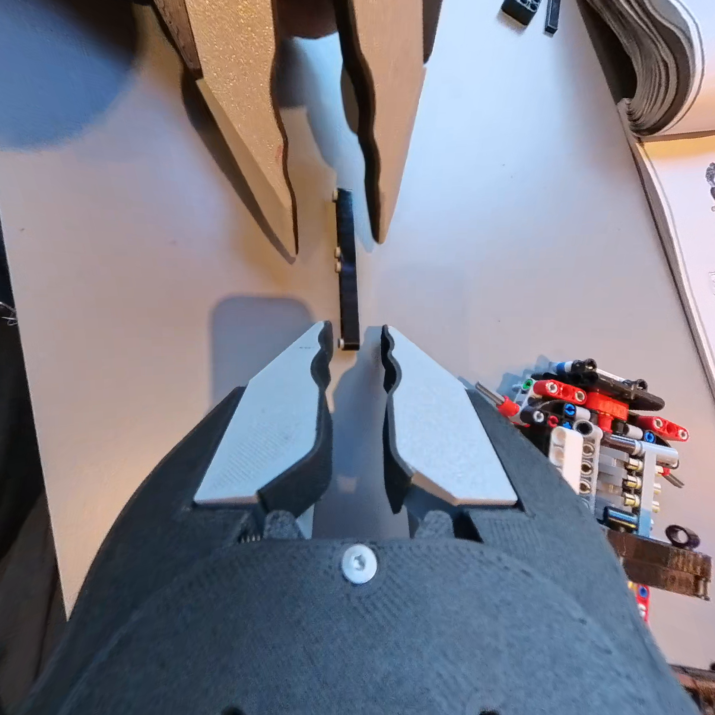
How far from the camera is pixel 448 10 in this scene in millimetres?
198

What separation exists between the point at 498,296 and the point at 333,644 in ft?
0.58

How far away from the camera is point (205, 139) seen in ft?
0.51

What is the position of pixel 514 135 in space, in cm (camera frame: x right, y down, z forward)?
(10.3, -14.5, 19.6)

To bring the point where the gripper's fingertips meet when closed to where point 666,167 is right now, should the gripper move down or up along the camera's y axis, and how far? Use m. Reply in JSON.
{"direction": "up", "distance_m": 0.120}

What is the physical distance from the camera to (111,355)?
13.2 centimetres

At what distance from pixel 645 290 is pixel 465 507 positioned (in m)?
0.23

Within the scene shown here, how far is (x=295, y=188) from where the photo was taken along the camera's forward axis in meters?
0.16

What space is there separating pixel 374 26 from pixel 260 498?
0.14 metres

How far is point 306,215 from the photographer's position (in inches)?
6.29

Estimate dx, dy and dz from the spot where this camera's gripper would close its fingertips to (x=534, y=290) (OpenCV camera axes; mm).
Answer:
(108, -27, 29)

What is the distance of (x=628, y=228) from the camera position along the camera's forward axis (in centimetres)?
20.4

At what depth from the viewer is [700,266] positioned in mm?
207

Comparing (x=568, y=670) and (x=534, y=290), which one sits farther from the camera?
(x=534, y=290)

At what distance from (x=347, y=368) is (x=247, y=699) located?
0.12m

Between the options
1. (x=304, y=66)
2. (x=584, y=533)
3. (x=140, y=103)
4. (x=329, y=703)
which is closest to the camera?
(x=329, y=703)

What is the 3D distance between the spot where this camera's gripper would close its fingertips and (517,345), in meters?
0.10

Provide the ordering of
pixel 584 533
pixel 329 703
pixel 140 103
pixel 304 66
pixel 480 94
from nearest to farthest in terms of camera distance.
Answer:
pixel 329 703 < pixel 584 533 < pixel 140 103 < pixel 304 66 < pixel 480 94

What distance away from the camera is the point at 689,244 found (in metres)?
0.21

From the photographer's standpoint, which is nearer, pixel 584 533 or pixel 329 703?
pixel 329 703

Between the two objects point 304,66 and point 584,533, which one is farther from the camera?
point 304,66

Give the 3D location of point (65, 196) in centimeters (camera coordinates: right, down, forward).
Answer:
(-13.3, -7.4, 13.7)

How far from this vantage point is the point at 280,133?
0.11 m

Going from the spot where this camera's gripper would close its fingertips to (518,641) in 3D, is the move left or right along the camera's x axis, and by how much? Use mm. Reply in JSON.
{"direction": "right", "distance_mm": 23}

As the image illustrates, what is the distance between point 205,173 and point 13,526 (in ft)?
0.75

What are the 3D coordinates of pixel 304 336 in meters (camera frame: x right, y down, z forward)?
(-0.022, -0.009, 0.124)

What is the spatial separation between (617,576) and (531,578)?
0.02 m
